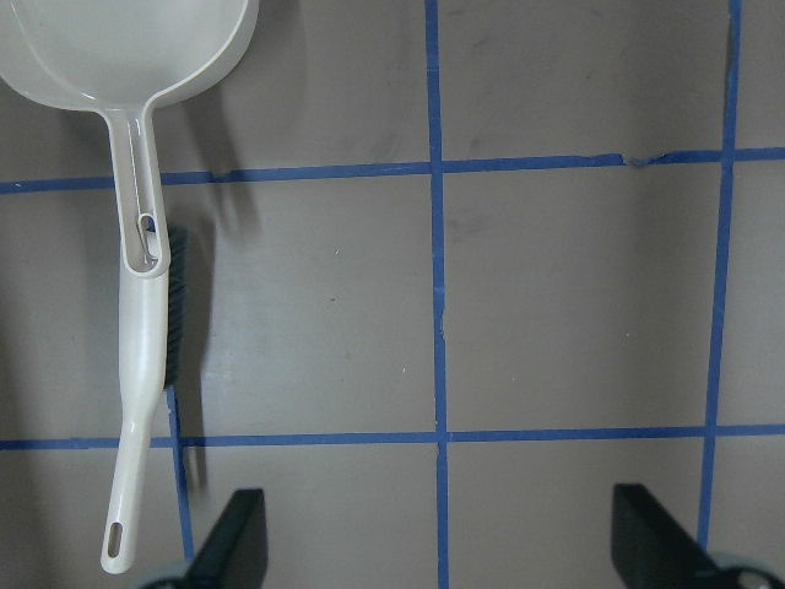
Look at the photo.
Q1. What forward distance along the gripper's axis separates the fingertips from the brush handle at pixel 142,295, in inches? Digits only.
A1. 11.2

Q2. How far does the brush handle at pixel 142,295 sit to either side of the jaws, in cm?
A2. left 21.1

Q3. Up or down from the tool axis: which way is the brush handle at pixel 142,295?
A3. up

